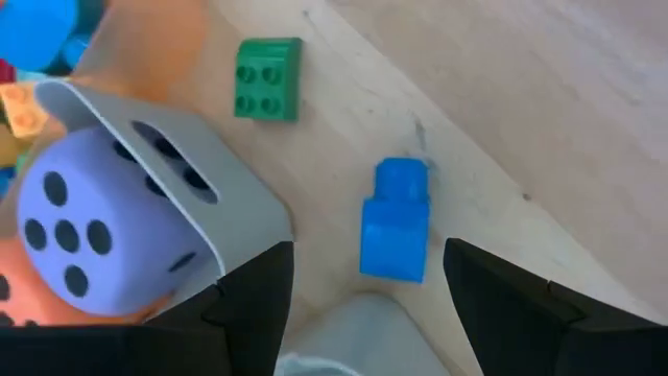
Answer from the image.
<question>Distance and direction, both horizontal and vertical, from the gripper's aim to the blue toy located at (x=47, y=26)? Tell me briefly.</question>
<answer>Roughly 7.4 in left and 3.2 in up.</answer>
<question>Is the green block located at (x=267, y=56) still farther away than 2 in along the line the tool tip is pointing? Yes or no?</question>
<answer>Yes.</answer>
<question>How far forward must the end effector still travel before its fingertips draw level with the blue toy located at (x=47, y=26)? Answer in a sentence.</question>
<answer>The blue toy located at (x=47, y=26) is 5.1 in ahead.</answer>
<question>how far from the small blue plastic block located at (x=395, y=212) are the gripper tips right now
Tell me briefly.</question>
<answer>2.1 in away.</answer>
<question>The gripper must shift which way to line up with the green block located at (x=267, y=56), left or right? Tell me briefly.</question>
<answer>From what I can see, left.</answer>
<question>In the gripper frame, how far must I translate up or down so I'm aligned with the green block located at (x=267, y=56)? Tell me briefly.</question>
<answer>2.4 in up relative to the gripper axis.</answer>
